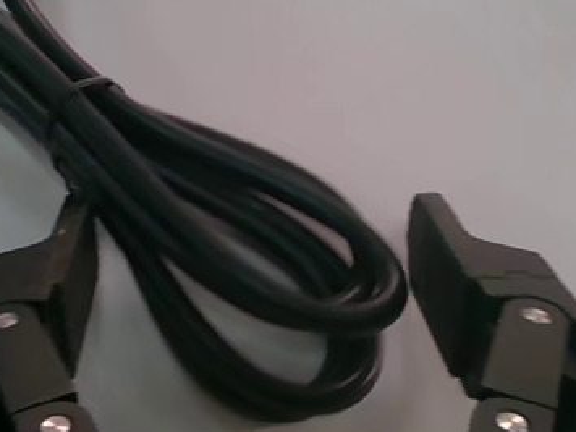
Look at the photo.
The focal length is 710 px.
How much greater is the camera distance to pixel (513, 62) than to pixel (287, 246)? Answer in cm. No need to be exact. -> 5 centimetres
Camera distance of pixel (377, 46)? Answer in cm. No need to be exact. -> 22 centimetres
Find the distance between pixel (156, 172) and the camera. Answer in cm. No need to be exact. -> 17 centimetres
